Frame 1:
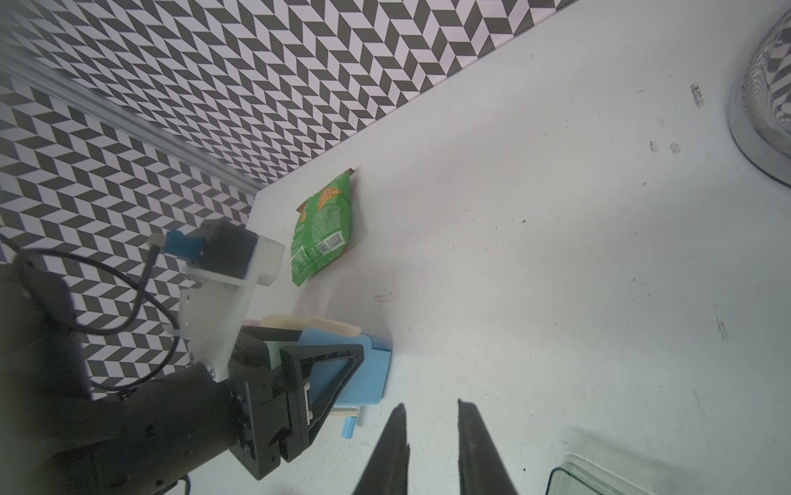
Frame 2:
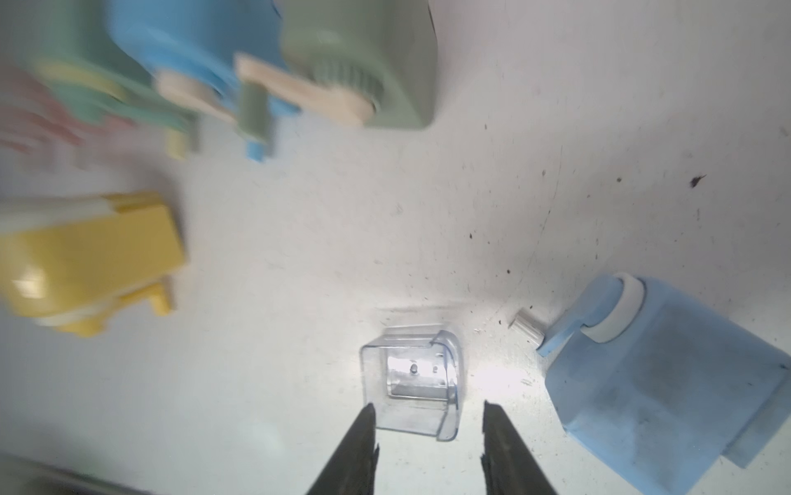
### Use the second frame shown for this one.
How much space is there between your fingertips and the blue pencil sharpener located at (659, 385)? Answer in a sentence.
Measured at the fingertips, my distance to the blue pencil sharpener located at (659, 385) is 10.2 centimeters.

